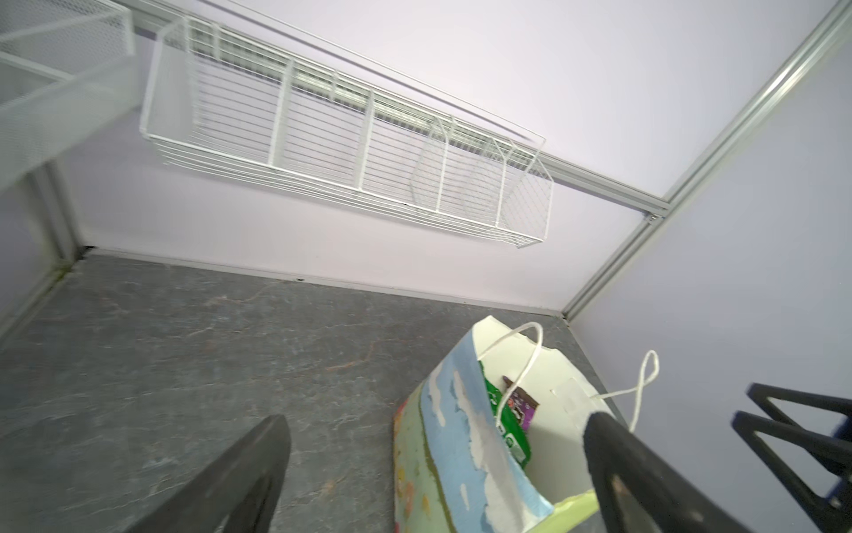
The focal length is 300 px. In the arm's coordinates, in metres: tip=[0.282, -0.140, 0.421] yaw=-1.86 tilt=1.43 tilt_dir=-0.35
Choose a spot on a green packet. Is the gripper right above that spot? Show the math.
Green packet: at (519, 435)
Going straight down, the gripper lands: below the picture
Offset right in the picture ≈ 0.208 m
Offset up in the picture ≈ 0.136 m
Picture right, in the arm's axes = (cos(yaw), sin(yaw)) = (cos(-1.86), sin(-1.86)) = (-0.285, -0.958)
Picture up, in the arm's axes = (-sin(yaw), cos(yaw)) = (0.958, -0.285)
Move = offset right * picture right + offset up * picture up = 0.208 * (-0.285, -0.958) + 0.136 * (0.958, -0.285) = (0.071, -0.238) m
Target = tip + move = (0.282, -0.140) + (0.071, -0.238) = (0.353, -0.378) m
Distance to move = sqrt(0.071^2 + (-0.238)^2) = 0.248 m
Lined up (within 0.02 m)? 0.248 >= 0.02, so no
